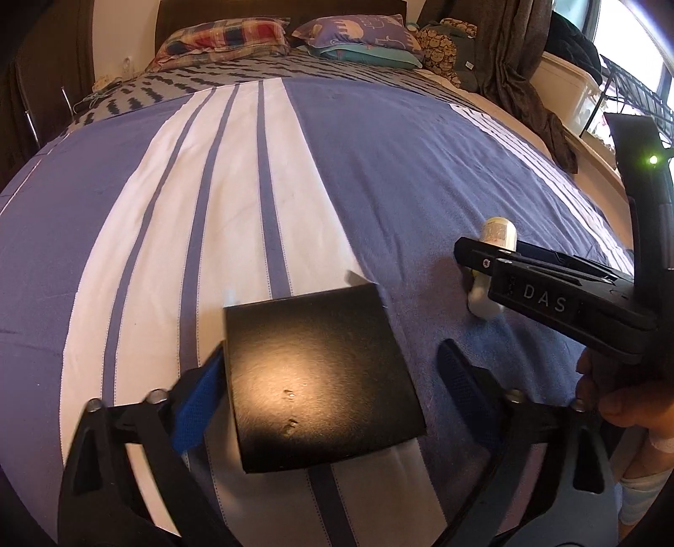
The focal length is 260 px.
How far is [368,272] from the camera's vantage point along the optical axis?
5.90 inches

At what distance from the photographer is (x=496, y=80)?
771 millimetres

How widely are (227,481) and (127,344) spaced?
0.286 feet

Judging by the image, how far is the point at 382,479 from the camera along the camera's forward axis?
0.08 meters

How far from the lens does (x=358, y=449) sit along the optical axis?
0.243 ft

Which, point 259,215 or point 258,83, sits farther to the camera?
point 258,83

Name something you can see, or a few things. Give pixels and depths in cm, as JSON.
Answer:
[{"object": "black cardboard box", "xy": [316, 387], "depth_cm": 8.6}]

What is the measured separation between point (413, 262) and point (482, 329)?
0.06 meters

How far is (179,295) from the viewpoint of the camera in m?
0.12

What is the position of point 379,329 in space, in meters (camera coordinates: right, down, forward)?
(0.017, 0.024, 0.103)

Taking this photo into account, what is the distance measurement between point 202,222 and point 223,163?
8.3 cm

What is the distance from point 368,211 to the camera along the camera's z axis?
18.5cm

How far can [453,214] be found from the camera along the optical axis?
0.20 meters

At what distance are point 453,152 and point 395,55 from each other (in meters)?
1.08

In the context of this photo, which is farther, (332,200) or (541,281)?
(332,200)

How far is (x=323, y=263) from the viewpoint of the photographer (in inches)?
5.88

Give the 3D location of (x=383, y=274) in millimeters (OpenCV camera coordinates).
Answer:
(26, 1, 150)

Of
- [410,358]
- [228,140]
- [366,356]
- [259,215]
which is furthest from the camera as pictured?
[228,140]
